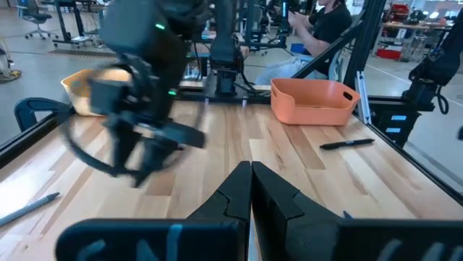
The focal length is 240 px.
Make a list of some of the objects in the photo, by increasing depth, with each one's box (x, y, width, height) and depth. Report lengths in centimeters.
- gray pen: [0, 193, 59, 34]; 28.8 cm
- black marker: [320, 138, 55, 12]; 48.8 cm
- orange plastic bin: [271, 78, 89, 47]; 52.6 cm
- yellow plastic bin: [61, 69, 70, 47]; 53.9 cm

